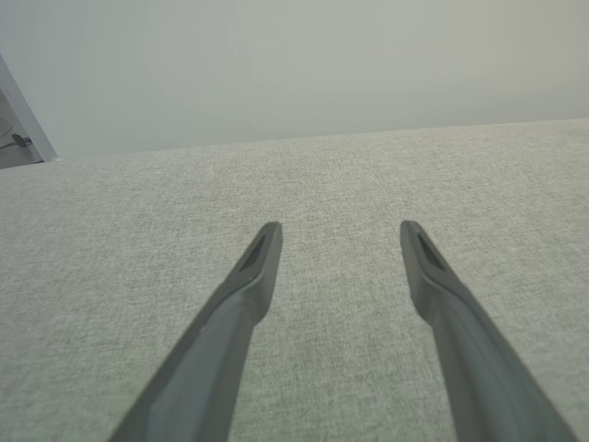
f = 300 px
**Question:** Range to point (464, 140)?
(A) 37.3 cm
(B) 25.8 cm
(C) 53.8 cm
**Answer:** (B) 25.8 cm

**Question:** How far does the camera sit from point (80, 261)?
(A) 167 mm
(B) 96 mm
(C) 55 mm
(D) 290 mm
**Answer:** (A) 167 mm

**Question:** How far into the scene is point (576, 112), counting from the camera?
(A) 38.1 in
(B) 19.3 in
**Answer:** (B) 19.3 in

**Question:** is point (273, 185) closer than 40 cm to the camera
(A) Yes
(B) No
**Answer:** (A) Yes

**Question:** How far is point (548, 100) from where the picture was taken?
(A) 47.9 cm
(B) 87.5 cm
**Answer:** (A) 47.9 cm

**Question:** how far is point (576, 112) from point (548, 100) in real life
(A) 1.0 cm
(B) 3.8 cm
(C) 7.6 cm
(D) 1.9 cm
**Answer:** (C) 7.6 cm

